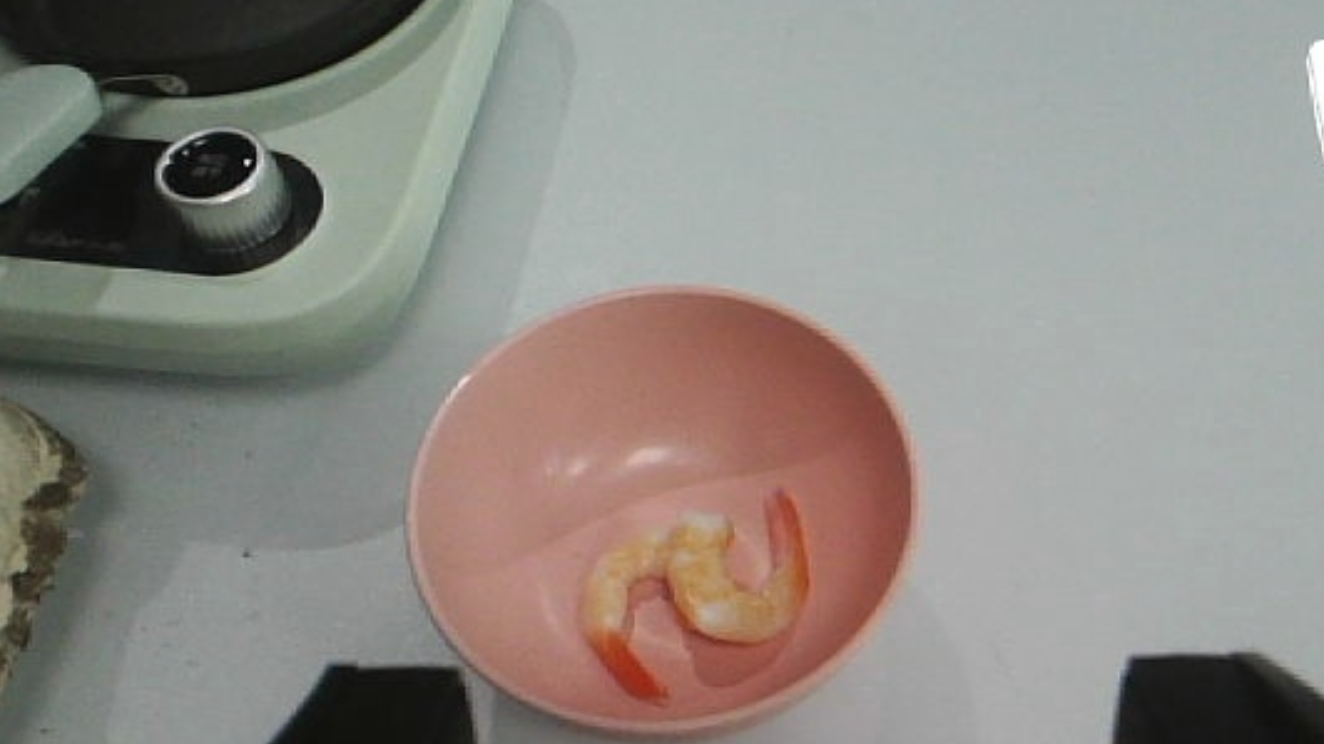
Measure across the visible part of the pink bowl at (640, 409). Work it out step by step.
Real span ≈ 13.2 cm
Edges: (409, 510), (914, 510)
Span in the image = 914 − 409 = 505 px
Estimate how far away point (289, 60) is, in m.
0.399
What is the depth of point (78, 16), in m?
0.424
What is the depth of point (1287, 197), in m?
0.462
